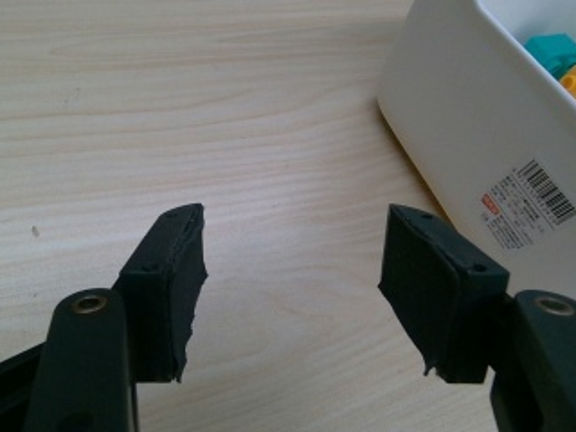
distance between point column 263, row 101 and point column 71, row 207 (cm):
12.1
extra depth of point column 263, row 101 over point column 461, row 377 (cm):
14.8
nearer the camera, point column 26, row 260 or point column 479, row 377:
point column 479, row 377
camera depth of point column 317, row 231 (cm):
19.1
point column 71, row 207 range from camera (cm):
16.7
camera-to-point column 58, row 236 distance (cm):
15.9
